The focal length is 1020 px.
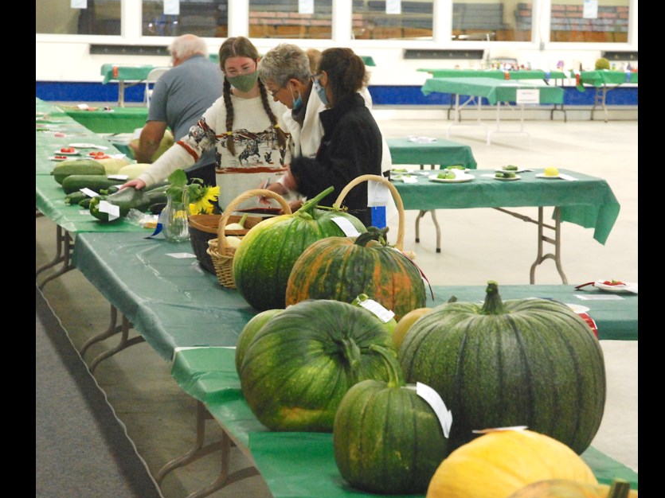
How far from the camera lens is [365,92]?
13.8 feet

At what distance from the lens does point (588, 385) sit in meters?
1.48

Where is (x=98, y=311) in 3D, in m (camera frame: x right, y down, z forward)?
(-1.18, 0.31, 5.12)

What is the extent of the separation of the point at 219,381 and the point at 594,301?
1.42m

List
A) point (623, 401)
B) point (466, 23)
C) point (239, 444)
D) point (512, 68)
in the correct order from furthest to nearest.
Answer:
point (466, 23)
point (512, 68)
point (623, 401)
point (239, 444)

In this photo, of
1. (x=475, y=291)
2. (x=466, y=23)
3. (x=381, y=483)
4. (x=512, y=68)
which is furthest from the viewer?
(x=466, y=23)

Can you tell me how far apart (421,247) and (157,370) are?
122 inches

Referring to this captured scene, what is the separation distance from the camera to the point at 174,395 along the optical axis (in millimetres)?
3925

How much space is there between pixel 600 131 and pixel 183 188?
42.7ft

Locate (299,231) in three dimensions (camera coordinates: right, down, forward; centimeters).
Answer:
(-8, -4, 235)

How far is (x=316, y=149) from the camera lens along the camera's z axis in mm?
3767

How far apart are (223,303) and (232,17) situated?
15633 millimetres

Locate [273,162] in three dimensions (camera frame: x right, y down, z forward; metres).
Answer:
(-0.24, -0.35, 4.15)

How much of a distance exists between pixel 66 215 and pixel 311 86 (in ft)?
3.52

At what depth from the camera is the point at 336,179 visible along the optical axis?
3.47 meters

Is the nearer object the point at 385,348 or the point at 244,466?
the point at 385,348

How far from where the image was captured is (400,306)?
6.57 feet

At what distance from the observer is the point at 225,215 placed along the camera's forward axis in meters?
2.58

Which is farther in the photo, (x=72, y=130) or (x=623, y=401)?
(x=72, y=130)

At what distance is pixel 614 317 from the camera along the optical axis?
9.05 feet

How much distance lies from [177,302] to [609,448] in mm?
1607

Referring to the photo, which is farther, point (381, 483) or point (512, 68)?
point (512, 68)

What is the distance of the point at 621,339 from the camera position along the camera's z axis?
2696 millimetres
